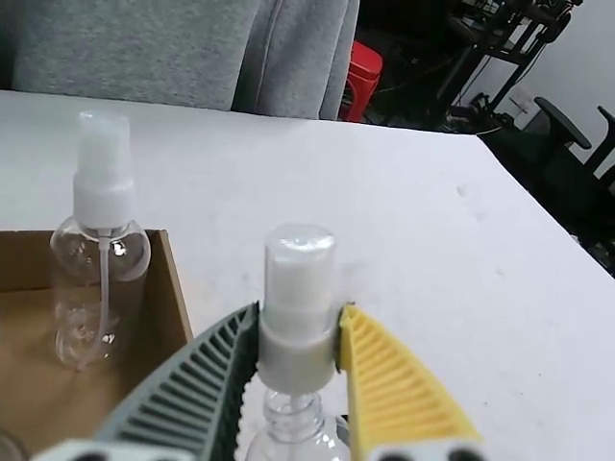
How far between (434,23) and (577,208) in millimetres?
996

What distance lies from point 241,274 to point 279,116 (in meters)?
0.233

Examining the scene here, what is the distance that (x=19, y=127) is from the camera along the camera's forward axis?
343 mm

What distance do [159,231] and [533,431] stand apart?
0.292 metres

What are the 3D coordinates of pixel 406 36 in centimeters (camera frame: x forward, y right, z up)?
(177.9, 40.5, 80.1)

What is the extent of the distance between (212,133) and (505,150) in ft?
3.760

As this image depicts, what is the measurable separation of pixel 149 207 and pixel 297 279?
25.2 cm

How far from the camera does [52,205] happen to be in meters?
0.305

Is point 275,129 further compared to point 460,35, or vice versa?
point 460,35

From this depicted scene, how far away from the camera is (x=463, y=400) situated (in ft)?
1.014

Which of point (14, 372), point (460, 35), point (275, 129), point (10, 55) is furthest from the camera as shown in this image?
point (460, 35)

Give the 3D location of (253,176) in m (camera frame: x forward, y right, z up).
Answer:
(0.396, -0.050, 0.052)

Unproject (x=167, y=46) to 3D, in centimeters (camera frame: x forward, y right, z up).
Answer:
(37.6, -12.1, 16.1)

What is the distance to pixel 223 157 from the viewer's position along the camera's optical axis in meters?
0.397

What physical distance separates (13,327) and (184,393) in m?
0.205

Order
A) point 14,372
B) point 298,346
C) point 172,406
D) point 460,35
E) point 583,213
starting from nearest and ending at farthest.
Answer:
point 172,406, point 298,346, point 14,372, point 583,213, point 460,35

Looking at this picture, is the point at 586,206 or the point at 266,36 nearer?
the point at 266,36

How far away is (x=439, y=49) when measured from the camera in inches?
71.18

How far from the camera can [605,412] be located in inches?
13.58

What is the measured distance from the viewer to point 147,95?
0.404m

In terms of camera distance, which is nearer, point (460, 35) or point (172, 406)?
point (172, 406)

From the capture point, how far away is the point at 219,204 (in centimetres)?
35.8

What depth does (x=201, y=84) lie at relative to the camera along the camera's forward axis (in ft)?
1.374
